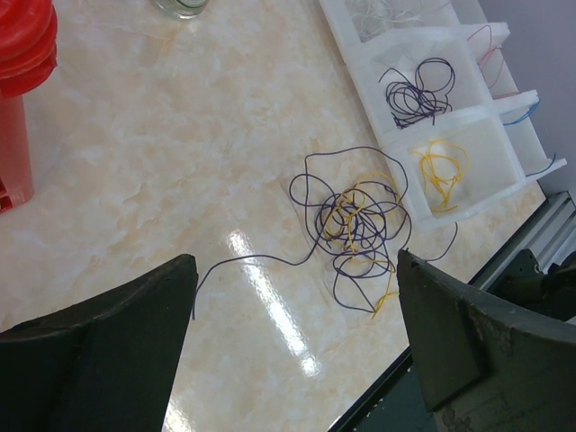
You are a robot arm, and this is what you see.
If you push the bottle seen at (178, 13) sideways from its right side, as seen from the camera, does it move toward the gripper or away from the gripper? Answer: away from the gripper
Would the bottle seen at (178, 13) be right of centre in a horizontally flipped copy of this image? Answer: yes
